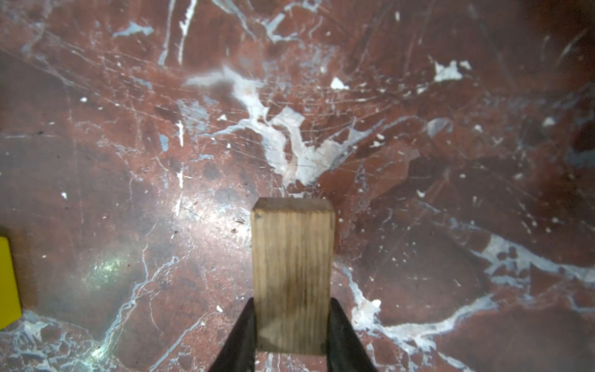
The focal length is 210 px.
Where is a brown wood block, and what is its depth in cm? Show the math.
Pixel: (292, 223)
Endpoints: (253, 273), (330, 277)
Span in pixels = √((330 - 253)² + (277 - 273)²) = 77 px
Real span ≈ 2.9 cm
Depth = focal length × real span / span in pixels = 210 × 2.9 / 77 = 7.9 cm
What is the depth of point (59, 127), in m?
0.122
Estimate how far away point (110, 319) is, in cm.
15.0
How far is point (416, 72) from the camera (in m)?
0.098
